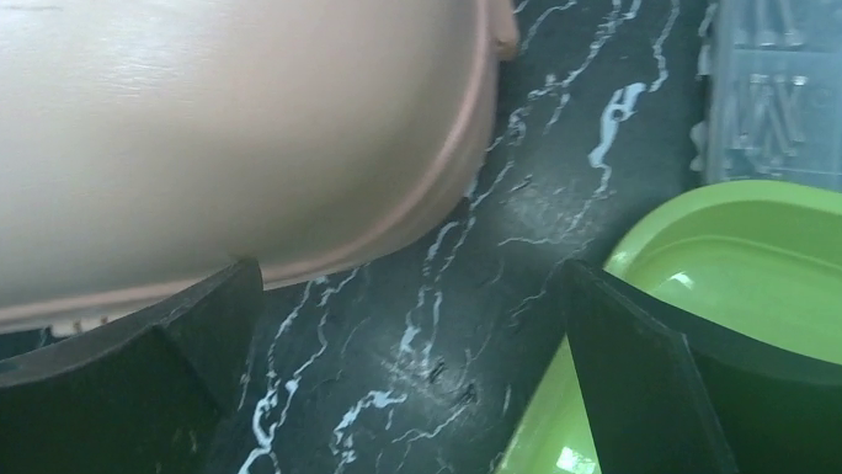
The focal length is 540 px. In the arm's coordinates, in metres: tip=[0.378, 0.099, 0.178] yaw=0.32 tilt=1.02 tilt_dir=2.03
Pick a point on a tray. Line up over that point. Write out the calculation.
Tray: pixel (750, 239)
Spot straight below the gripper: (473, 272)
Offset right in the image ≈ 0.138 m
Offset up in the image ≈ 0.014 m
Image right, in the arm's axes = (cos(yaw), sin(yaw)) = (cos(0.32), sin(0.32)) = (0.949, 0.315)
Image up, in the arm's axes = (-sin(yaw), cos(yaw)) = (-0.315, 0.949)
Move = offset right × image right + offset up × image up = 0.138 × (0.949, 0.315) + 0.014 × (-0.315, 0.949) = (0.127, 0.057) m
New position = tip + move = (0.378, 0.099) + (0.127, 0.057) = (0.505, 0.156) m
Distance to move = √(0.127² + 0.057²) = 0.139 m
Lined up before moving (within 0.02 m)? 0.139 ≥ 0.02, so no
